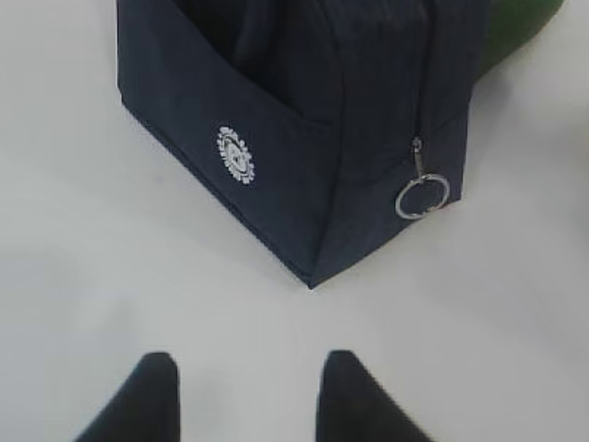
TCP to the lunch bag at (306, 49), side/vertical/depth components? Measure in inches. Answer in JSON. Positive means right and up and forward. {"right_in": 0.9, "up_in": 1.5, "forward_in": 6.2}
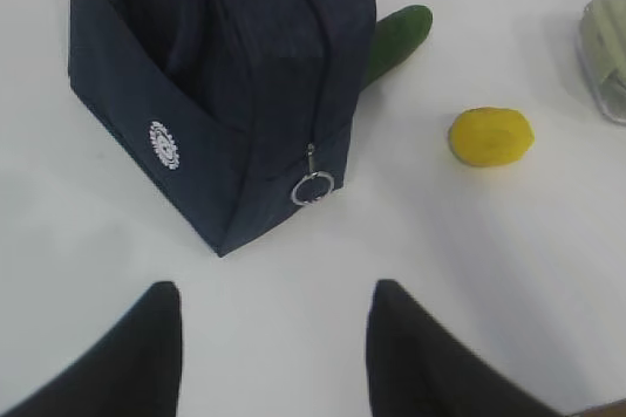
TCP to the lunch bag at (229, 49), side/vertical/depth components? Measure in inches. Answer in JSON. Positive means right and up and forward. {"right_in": -0.7, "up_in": 1.4, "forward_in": 5.4}
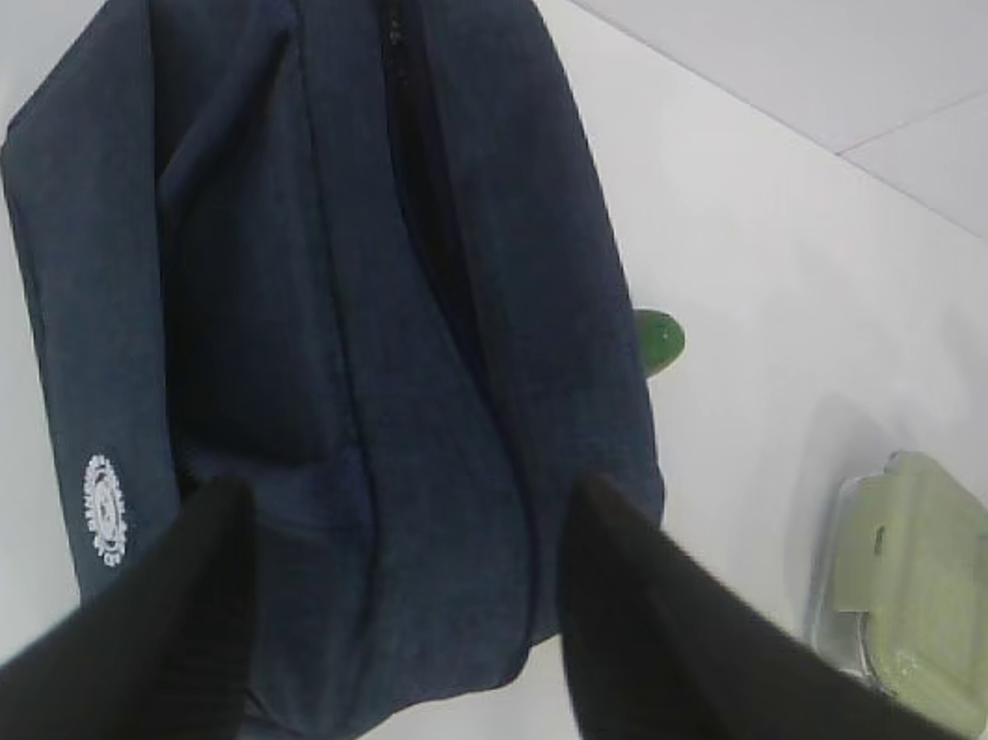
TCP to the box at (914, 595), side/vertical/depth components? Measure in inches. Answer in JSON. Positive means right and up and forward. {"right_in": 9.5, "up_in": -8.4, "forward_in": 10.3}
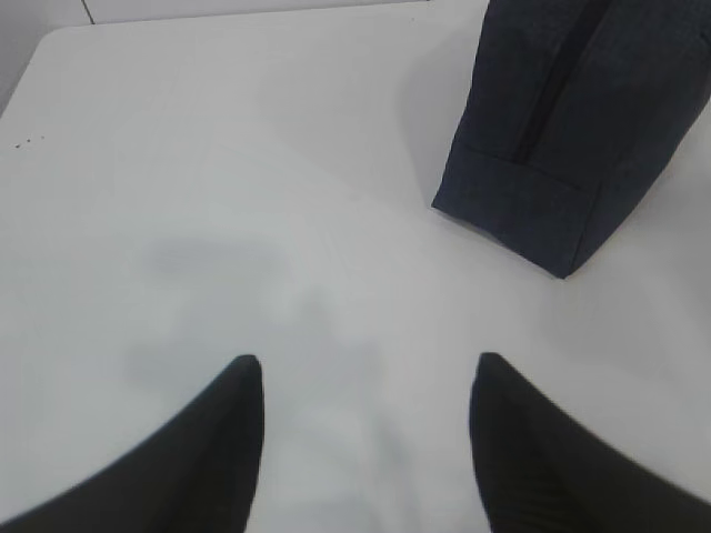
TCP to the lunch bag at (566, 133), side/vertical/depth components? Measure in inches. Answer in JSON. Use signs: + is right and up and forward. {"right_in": 3.8, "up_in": 1.3, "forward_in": 6.6}
